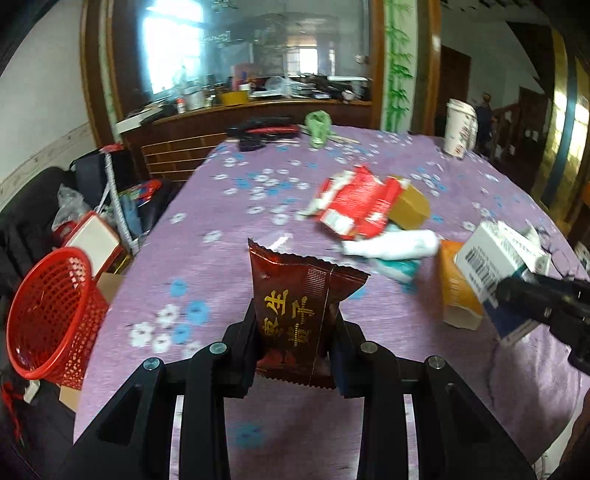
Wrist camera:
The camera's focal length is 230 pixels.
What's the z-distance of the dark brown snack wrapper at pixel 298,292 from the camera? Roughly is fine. 9 cm
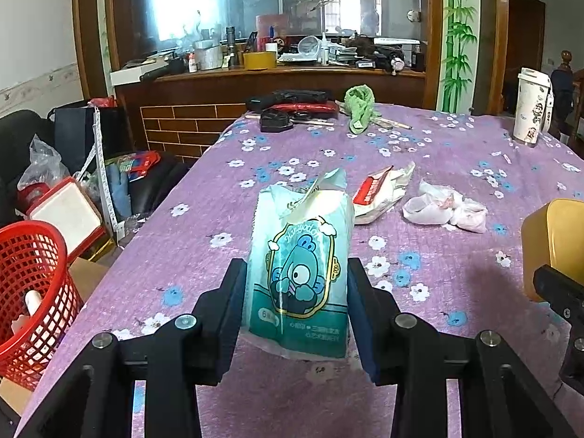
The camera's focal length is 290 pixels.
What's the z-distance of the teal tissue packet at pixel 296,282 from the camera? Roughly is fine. 10 cm
